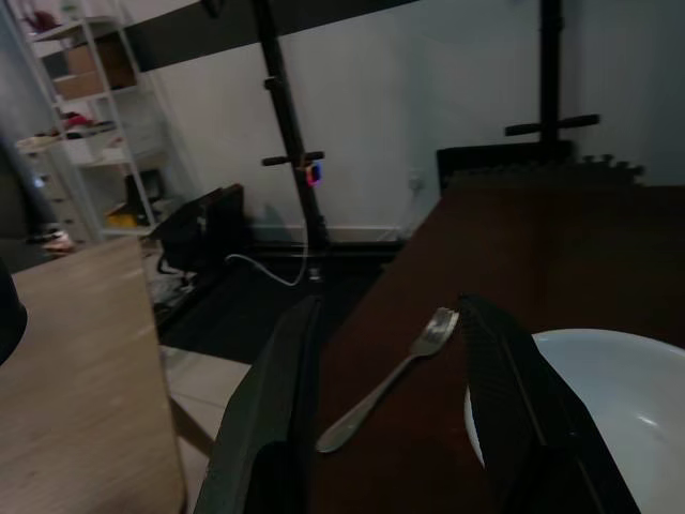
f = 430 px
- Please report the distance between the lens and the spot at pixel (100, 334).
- 474 mm
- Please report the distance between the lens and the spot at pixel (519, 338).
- 85 mm
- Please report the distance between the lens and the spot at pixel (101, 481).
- 296 mm
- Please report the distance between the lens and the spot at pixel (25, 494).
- 300 mm
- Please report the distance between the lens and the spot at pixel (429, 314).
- 417 mm
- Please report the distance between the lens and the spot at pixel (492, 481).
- 82 mm
